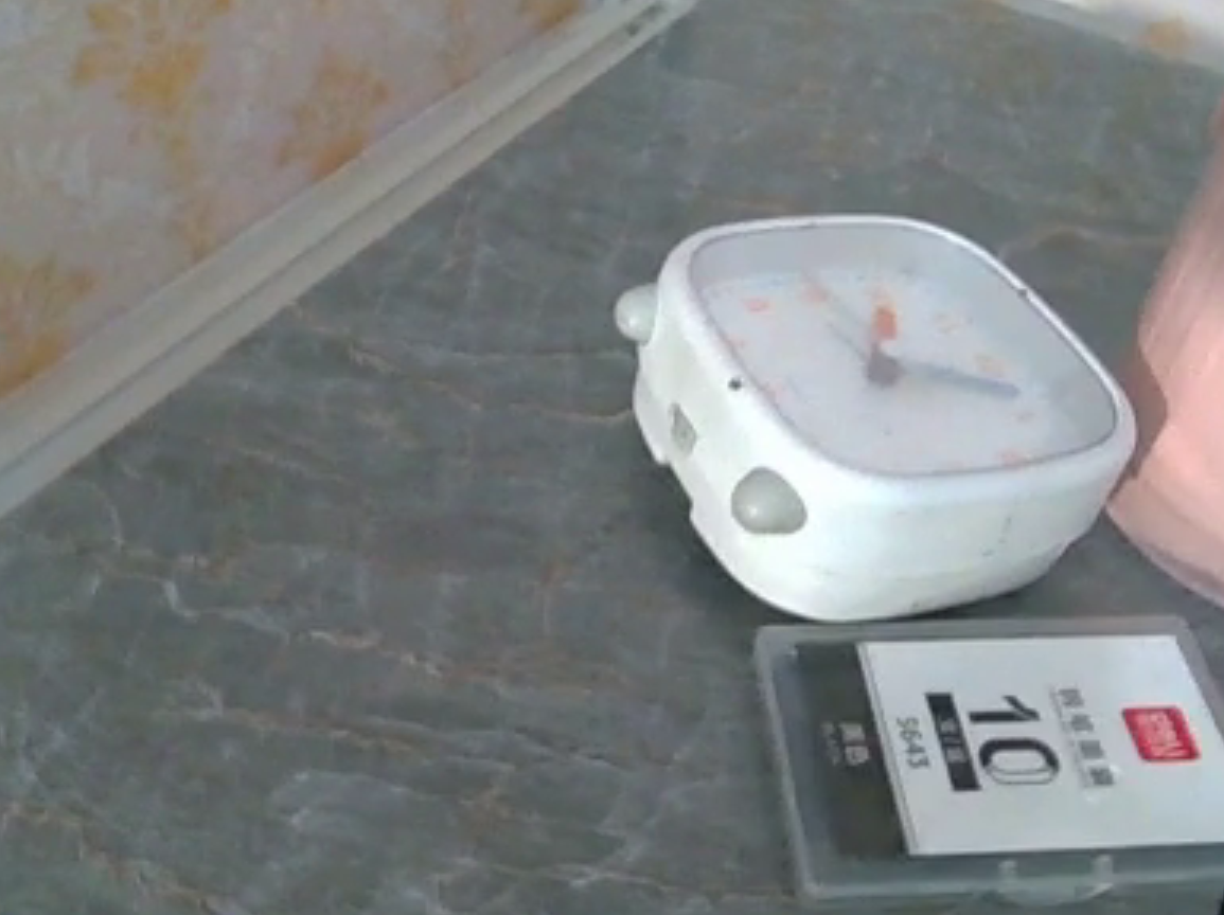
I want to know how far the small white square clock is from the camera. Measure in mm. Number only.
257
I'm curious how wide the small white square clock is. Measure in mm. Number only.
98
